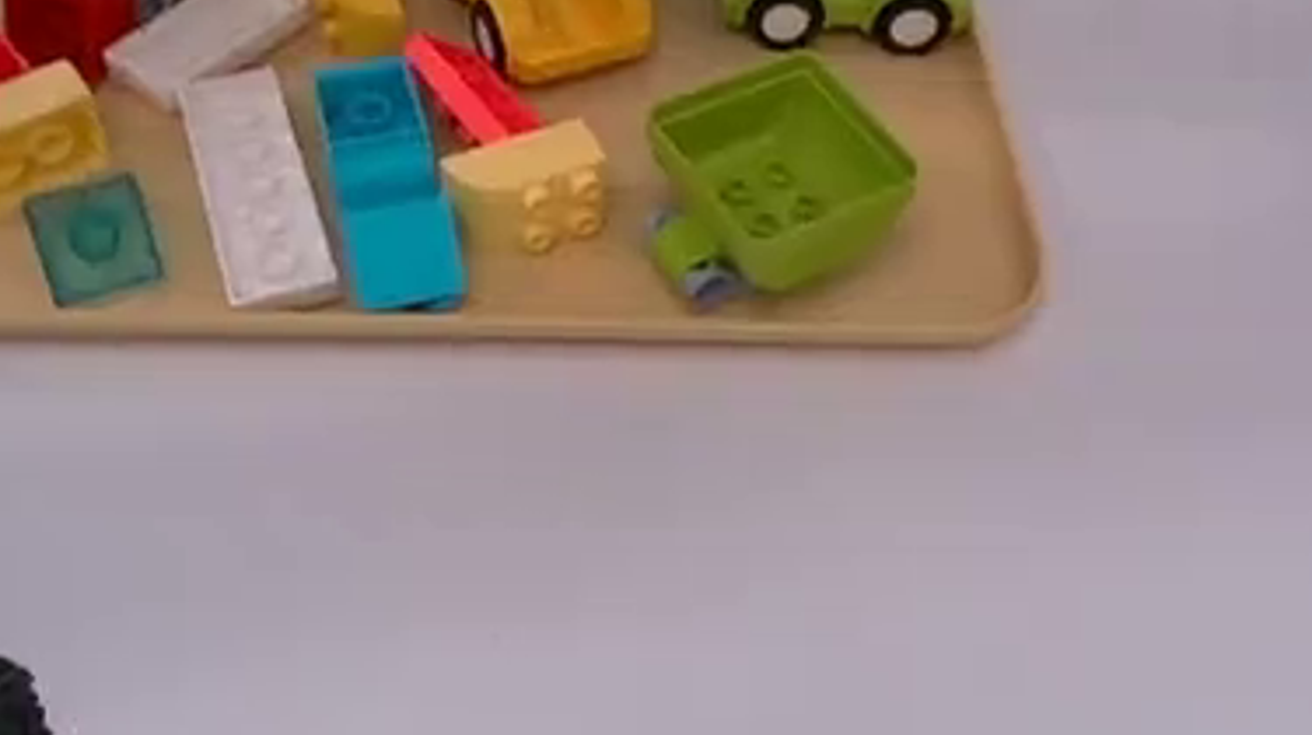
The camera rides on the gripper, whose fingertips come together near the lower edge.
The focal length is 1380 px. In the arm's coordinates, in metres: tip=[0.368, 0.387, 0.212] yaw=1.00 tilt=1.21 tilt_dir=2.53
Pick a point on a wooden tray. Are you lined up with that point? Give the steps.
Wooden tray: pixel (729, 327)
Spot straight below the gripper: below the image
Error right in the image ≈ 0.029 m
Error up in the image ≈ 0.224 m
Image right, in the arm's axes = (cos(yaw), sin(yaw)) = (cos(1.00), sin(1.00)) = (0.540, 0.841)
Image up, in the arm's axes = (-sin(yaw), cos(yaw)) = (-0.841, 0.540)
Move = error right · image right + error up · image up = 0.029 · (0.540, 0.841) + 0.224 · (-0.841, 0.540) = (-0.173, 0.145) m
Target = tip + move = (0.368, 0.387) + (-0.173, 0.145) = (0.195, 0.532) m
Distance to move = √((-0.173)² + 0.145²) = 0.226 m
Lined up (within 0.02 m)? 0.226 ≥ 0.02, so no
